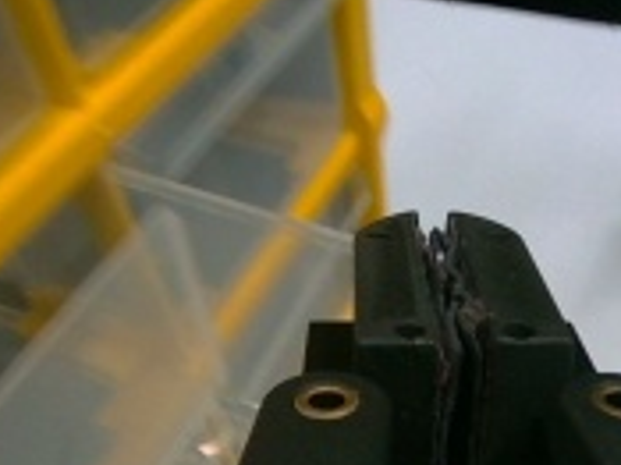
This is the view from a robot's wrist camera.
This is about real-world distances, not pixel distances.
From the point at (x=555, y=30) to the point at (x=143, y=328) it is 18.5 inches.
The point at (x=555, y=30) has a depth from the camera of 22.2 inches.
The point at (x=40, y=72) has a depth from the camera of 6.6 inches.
